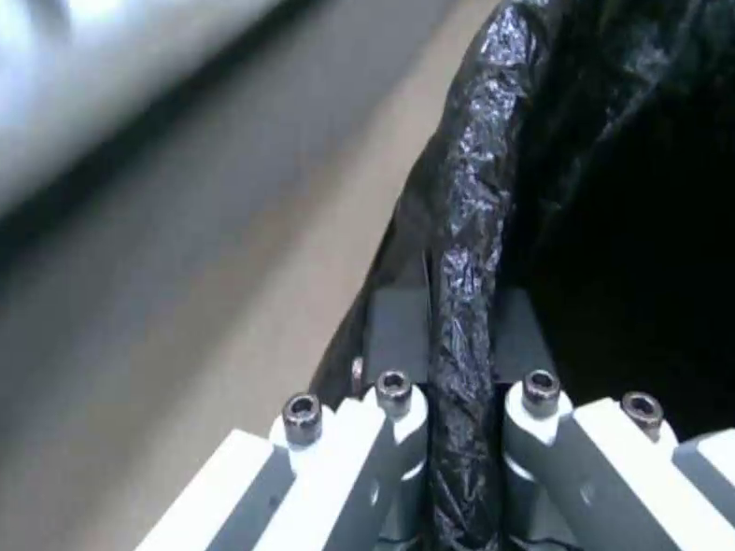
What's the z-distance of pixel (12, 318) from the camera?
It's about 45.9cm away.
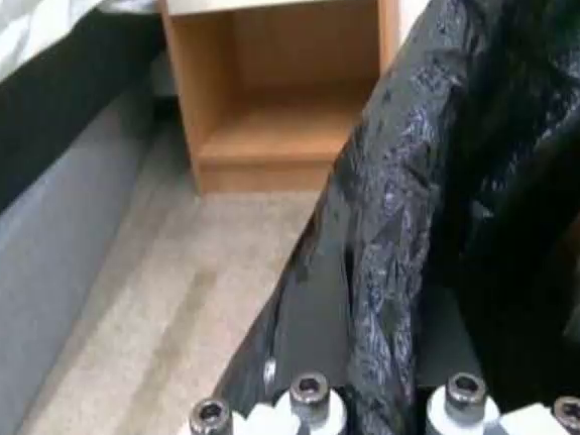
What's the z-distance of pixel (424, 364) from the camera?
It's about 9.9cm away.
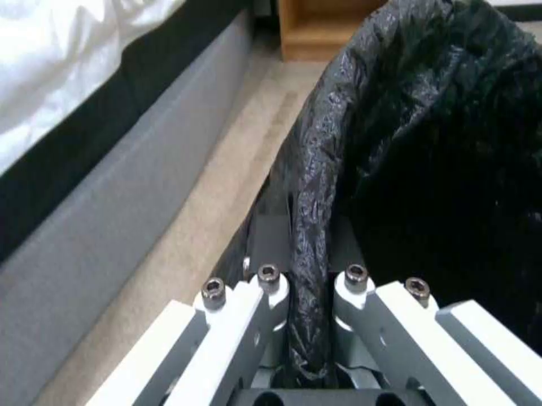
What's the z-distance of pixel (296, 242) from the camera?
It's about 10.1cm away.
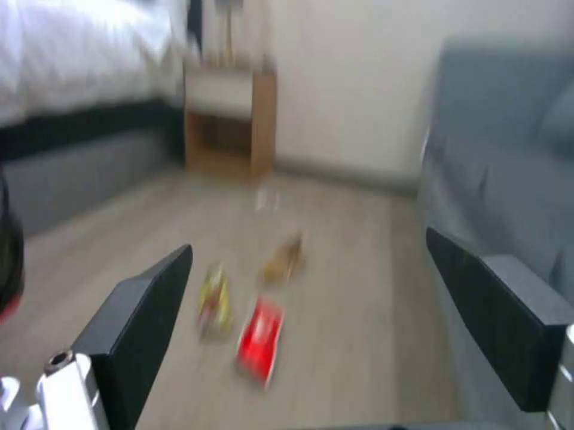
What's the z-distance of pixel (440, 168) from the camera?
It's about 87.0cm away.
